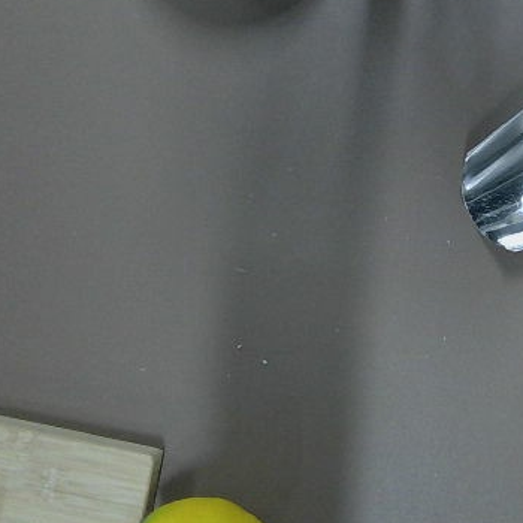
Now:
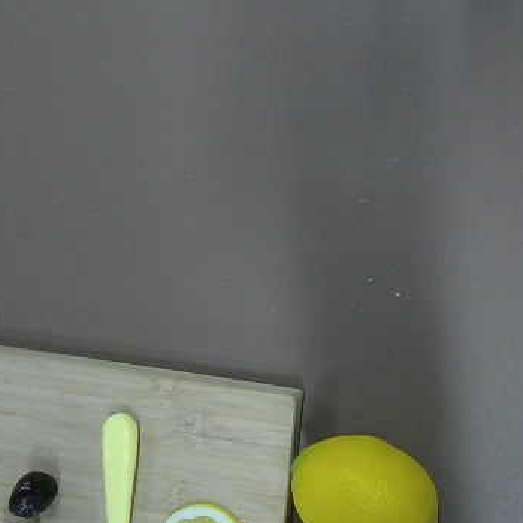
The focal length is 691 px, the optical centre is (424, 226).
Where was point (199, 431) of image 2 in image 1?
[53, 486]
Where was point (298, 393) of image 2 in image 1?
[156, 453]
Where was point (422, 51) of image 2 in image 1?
[308, 137]
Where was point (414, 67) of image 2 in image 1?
[300, 151]
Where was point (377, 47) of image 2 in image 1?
[267, 129]
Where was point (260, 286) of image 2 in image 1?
[132, 344]
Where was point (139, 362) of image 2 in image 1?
[2, 413]
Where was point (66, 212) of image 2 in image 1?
out of view
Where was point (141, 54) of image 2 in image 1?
[41, 114]
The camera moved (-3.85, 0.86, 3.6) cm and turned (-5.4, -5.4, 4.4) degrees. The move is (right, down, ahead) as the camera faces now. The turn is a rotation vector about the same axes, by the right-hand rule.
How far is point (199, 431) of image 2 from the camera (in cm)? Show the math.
In image 1: (53, 486)
Lens distortion: small
Corrected for the turn = (53, 486) rotated by (5.4, 5.4, -4.4) degrees = (160, 428)
Disparity in x = 160 - 199 = -39 px
Pixels from centre = 160 - 424 = -264 px
Depth = (focal length * move right - pixels from centre * move ahead) / disparity = (691 * (-3.85) - (-264) * 3.6) / (-39) = (-2660.35 - (-950.4)) / (-39) = -1709.95 / (-39) = 43.8 cm
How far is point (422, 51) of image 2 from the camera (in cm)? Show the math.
In image 1: (308, 137)
Lens distortion: small
Corrected for the turn = (308, 137) rotated by (5.4, 5.4, -4.4) degrees = (364, 78)
Disparity in x = 364 - 422 = -58 px
Pixels from centre = 364 - 424 = -60 px
Depth = (focal length * move right - pixels from centre * move ahead) / disparity = (691 * (-3.85) - (-60) * 3.6) / (-58) = (-2660.35 - (-216)) / (-58) = -2444.35 / (-58) = 42.1 cm
